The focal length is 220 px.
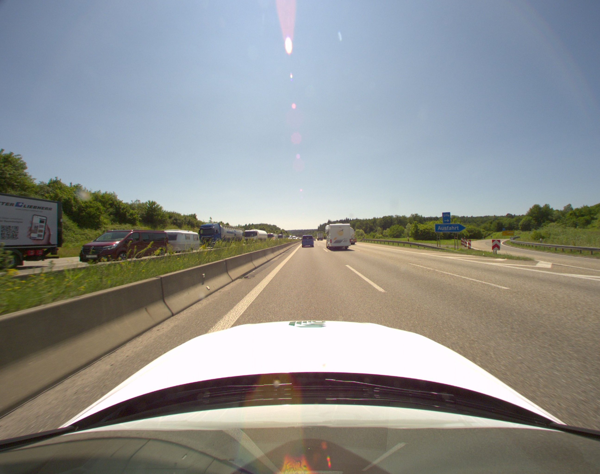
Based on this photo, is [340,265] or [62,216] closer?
[340,265]

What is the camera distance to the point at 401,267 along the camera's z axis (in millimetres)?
10638

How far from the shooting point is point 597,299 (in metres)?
5.08

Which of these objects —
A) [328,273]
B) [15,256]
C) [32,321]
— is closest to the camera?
[32,321]

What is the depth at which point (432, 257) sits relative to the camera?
15190 millimetres

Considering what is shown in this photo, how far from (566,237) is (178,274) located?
5314cm

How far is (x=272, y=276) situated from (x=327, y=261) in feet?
17.9

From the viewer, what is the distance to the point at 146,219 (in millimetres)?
44070

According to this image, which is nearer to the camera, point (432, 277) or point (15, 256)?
point (15, 256)

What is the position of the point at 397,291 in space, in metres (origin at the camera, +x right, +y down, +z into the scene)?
(2.49, 1.47, 5.98)

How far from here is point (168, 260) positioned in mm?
6221

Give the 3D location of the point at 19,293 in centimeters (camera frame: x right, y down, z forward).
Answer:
(-334, 67, 263)

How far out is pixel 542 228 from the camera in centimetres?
5009

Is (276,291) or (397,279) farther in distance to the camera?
(397,279)

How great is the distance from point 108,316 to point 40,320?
85 cm

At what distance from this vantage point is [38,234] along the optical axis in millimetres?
11822

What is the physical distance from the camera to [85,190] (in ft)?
110

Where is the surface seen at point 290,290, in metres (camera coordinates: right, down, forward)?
(-0.38, 1.56, 6.49)

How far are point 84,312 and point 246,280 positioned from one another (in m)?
5.23

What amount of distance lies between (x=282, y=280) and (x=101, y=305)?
208 inches

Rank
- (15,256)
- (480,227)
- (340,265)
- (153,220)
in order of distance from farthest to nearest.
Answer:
(480,227) → (153,220) → (340,265) → (15,256)

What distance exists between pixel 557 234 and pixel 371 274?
174ft

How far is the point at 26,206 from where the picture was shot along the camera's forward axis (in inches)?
445
